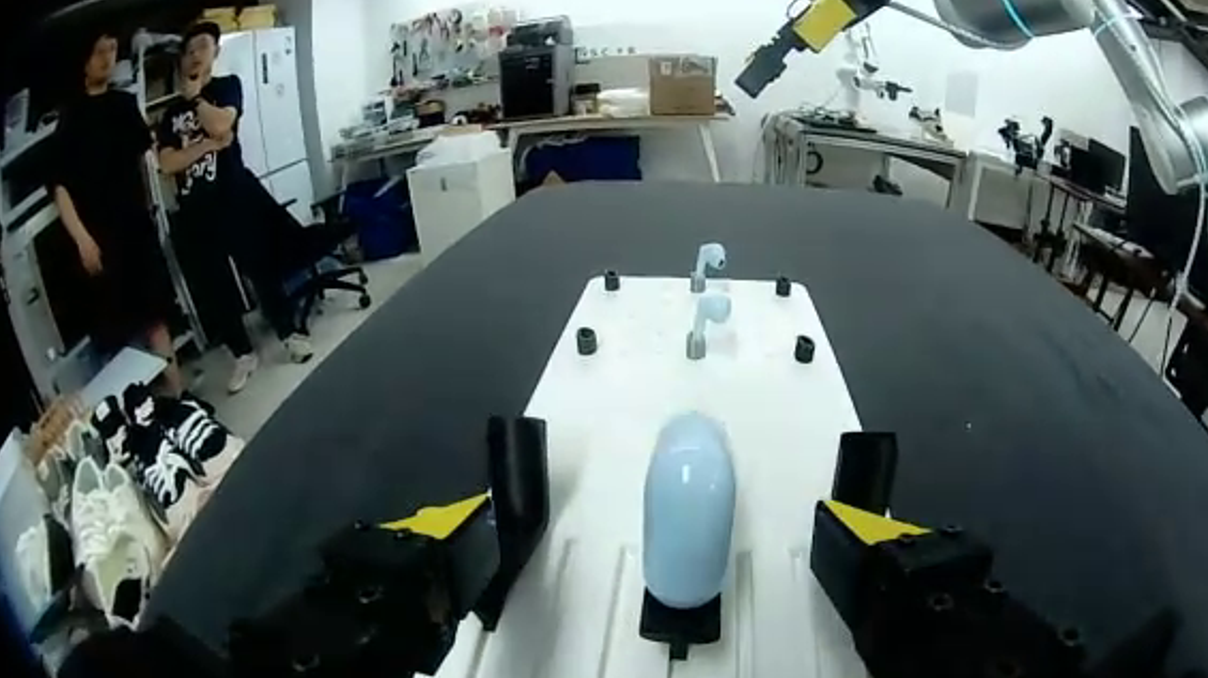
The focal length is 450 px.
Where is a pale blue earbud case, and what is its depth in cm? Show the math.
Position in the image: (689, 516)
Endpoints: (644, 506), (732, 513)
Span in pixels = √((732 − 644)² + (513 − 506)²) = 88 px
Physical span ≈ 2.1 cm
Depth = focal length × physical span / span in pixels = 450 × 2.1 / 88 = 10.7 cm
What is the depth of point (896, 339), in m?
0.28
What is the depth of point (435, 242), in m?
2.14
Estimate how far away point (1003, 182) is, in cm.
262.9
